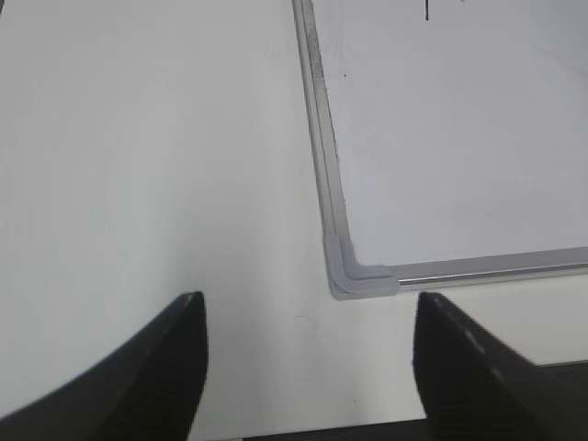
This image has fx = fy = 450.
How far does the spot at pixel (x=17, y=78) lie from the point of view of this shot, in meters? ~0.45 m
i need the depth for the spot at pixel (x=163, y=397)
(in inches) ~3 in
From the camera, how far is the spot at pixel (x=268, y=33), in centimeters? ~46 cm
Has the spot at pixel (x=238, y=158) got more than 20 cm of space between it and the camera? Yes
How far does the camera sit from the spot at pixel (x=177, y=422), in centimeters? ~10 cm
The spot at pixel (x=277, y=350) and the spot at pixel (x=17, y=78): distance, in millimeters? ~367 mm
